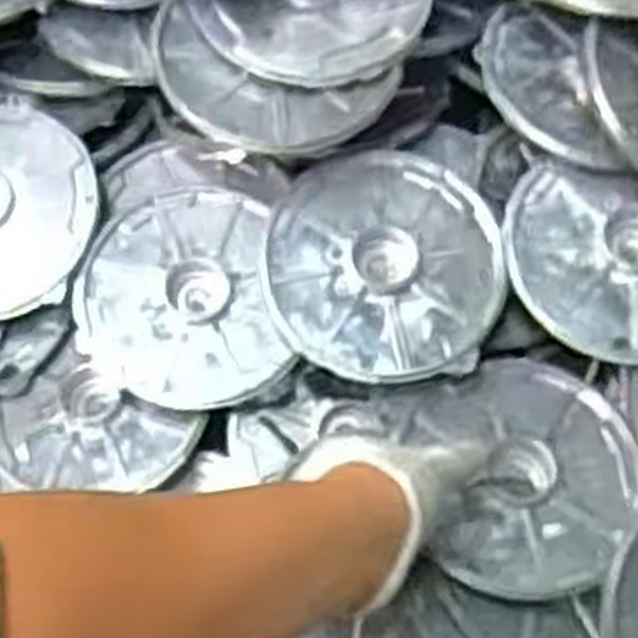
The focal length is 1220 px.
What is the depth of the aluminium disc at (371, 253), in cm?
71.3
